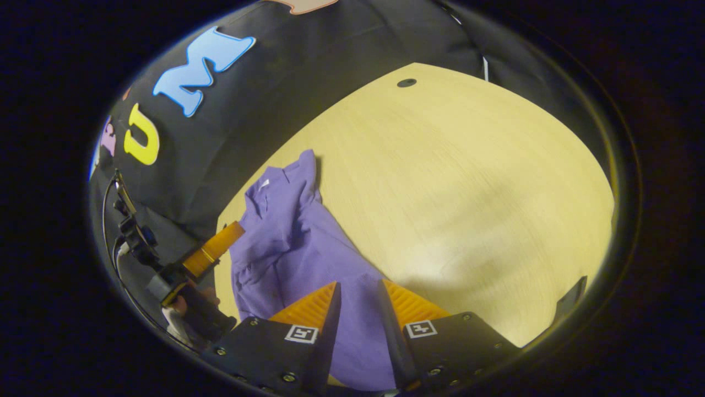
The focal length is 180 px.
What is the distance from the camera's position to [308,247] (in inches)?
10.19

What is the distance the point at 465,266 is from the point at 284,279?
274 mm

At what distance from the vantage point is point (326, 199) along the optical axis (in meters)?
0.304

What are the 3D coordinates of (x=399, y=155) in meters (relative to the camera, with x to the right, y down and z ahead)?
(0.069, -0.083, 0.256)

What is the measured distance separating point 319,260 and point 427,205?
169 millimetres

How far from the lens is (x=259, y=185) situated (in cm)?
48.4

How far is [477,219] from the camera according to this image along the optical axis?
15.7 cm

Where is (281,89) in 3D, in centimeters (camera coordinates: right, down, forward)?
(-21.0, -37.1, 38.1)

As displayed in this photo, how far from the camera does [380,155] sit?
0.915 ft

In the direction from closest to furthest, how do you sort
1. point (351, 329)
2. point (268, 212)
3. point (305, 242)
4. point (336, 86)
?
point (351, 329), point (305, 242), point (268, 212), point (336, 86)

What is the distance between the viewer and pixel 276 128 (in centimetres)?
48.9

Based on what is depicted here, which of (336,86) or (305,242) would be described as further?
(336,86)

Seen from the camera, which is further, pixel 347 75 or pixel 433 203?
pixel 347 75

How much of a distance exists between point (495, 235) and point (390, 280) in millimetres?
130

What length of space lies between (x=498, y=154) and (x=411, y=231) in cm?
16.5

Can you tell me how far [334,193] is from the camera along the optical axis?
0.300m

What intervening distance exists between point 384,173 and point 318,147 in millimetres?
228

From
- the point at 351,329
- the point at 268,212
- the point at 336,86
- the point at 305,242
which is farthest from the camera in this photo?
the point at 336,86

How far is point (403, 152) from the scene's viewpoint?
25.4cm

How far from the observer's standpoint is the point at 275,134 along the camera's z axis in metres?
0.506

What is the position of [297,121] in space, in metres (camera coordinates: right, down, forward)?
(-0.182, -0.299, 0.494)

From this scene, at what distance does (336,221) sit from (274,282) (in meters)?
0.173

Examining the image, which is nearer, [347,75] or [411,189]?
[411,189]
